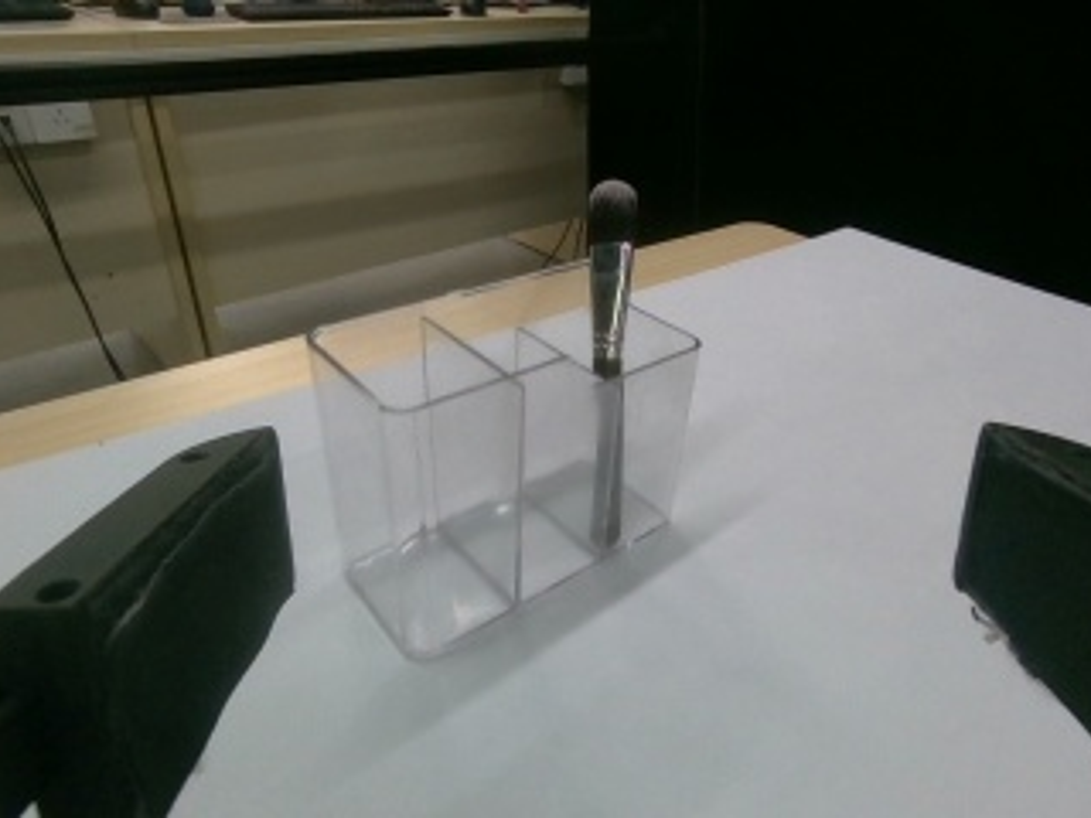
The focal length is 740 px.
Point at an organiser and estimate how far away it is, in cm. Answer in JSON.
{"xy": [506, 455], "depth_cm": 22.9}
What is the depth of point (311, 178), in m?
1.456
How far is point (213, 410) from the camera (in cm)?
37.5
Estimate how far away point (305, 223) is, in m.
1.488
